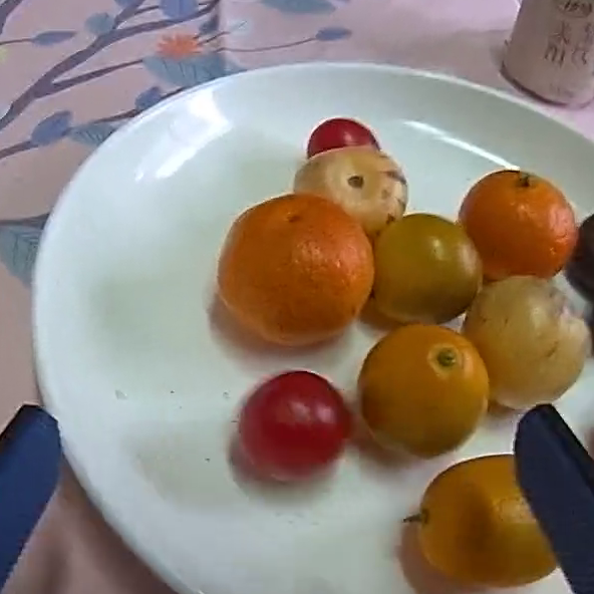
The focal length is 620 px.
If image x increased to the left instead, would the x of the big yellow fruit at x=482, y=536 minus the x of the orange at x=297, y=264 be positive or negative? Answer in JSON.
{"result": "negative"}
Seen from the camera, is the motion right or left when the hand shifts sideways from where the orange at x=297, y=264 is to where the big yellow fruit at x=482, y=536 is? Answer in JSON.
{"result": "right"}
